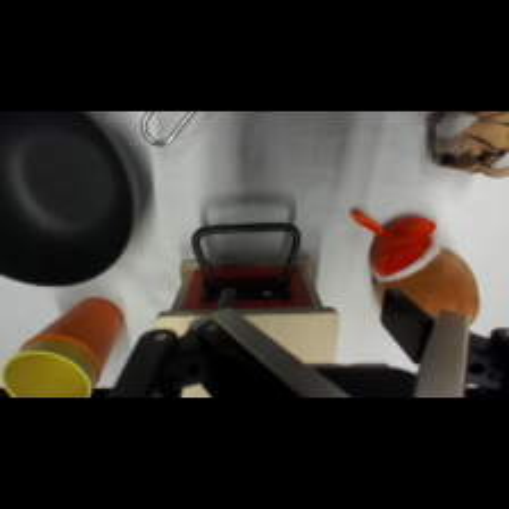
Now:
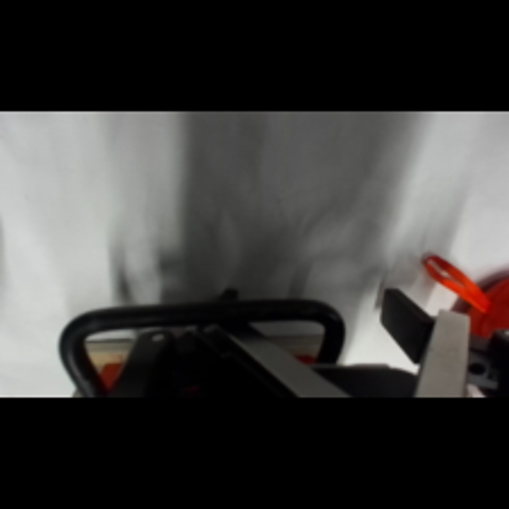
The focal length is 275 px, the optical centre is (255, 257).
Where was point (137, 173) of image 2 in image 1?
[211, 177]
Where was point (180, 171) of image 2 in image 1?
[229, 175]
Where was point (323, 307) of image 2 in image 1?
[289, 225]
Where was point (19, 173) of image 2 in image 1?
[166, 179]
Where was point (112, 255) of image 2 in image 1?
[199, 214]
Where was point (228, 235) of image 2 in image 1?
[250, 202]
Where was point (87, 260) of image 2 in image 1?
[189, 216]
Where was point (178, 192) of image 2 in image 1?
[228, 183]
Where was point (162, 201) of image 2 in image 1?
[221, 188]
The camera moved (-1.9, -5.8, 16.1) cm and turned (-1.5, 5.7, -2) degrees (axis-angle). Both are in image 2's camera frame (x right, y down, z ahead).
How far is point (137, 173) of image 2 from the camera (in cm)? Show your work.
Same point in image 1: (211, 177)
Lens distortion: small
With the camera's turn undone = (211, 177) rotated by (1.5, -5.7, 2) degrees = (185, 165)
Shift in x = 185 - 137 = 48 px
Pixels from centre = 185 - 255 = -70 px
Depth = (focal length * move right - pixels from centre * move ahead) / shift = (275 * (-1.9) - (-70) * 16.1) / 48 = (-522.5 - (-1127)) / 48 = 604.5 / 48 = 12.6 cm
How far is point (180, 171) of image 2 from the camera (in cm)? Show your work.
Same point in image 1: (229, 175)
Lens distortion: small
With the camera's turn undone = (229, 175) rotated by (1.5, -5.7, 2) degrees = (204, 165)
Shift in x = 204 - 180 = 24 px
Pixels from centre = 204 - 255 = -51 px
Depth = (focal length * move right - pixels from centre * move ahead) / shift = (275 * (-1.9) - (-51) * 16.1) / 24 = (-522.5 - (-821.1)) / 24 = 298.6 / 24 = 12.4 cm
